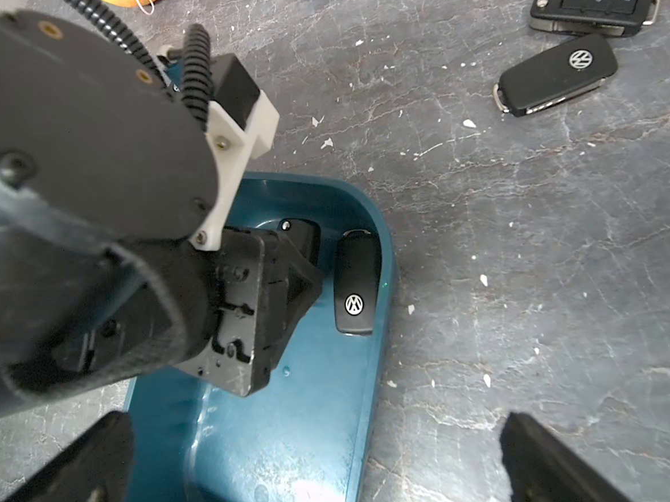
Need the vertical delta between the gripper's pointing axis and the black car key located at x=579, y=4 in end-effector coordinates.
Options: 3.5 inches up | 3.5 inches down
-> 3.5 inches up
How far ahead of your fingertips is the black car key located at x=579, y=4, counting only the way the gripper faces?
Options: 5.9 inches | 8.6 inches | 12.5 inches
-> 8.6 inches
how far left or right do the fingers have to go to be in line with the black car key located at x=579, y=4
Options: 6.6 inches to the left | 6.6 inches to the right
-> 6.6 inches to the right
